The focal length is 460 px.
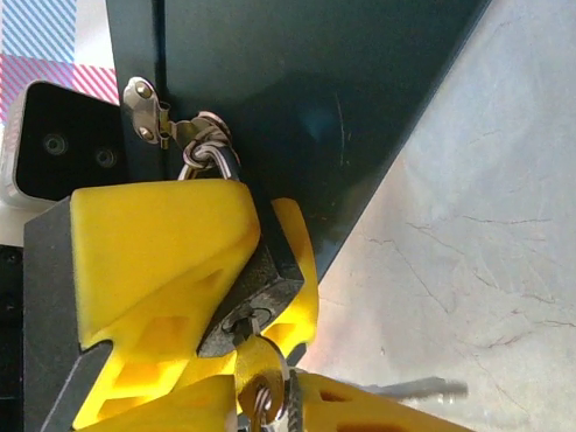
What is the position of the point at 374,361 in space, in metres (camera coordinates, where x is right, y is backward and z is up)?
(0.049, -0.262, -0.083)

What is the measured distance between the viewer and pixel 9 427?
0.110 m

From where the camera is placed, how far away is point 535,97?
16.6 cm

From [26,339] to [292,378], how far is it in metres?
0.061

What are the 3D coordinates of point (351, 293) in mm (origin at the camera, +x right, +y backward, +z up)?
(41, -299, -50)

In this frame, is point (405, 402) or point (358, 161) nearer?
point (358, 161)

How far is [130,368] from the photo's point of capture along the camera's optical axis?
0.294 ft

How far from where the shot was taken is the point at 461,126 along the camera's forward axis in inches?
8.08

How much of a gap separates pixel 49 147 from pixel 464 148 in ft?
0.538

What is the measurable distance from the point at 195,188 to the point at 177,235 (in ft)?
0.035

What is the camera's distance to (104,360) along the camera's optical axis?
0.081 m

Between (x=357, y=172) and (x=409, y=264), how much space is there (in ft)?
0.480

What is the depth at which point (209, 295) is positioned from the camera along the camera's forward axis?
0.089m

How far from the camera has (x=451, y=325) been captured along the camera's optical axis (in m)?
0.200

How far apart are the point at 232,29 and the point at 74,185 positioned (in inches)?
3.59

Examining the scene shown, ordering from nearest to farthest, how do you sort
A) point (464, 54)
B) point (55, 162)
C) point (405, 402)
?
point (55, 162)
point (464, 54)
point (405, 402)

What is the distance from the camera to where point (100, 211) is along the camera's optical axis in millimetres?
88

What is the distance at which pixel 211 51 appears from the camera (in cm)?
9.8

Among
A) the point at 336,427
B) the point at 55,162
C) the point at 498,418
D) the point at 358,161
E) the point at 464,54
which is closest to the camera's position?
the point at 336,427

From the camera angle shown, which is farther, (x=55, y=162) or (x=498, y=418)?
(x=498, y=418)

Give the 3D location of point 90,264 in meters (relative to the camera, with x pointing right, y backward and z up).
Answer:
(-0.037, -0.083, -0.009)

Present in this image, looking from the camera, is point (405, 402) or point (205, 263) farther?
point (405, 402)
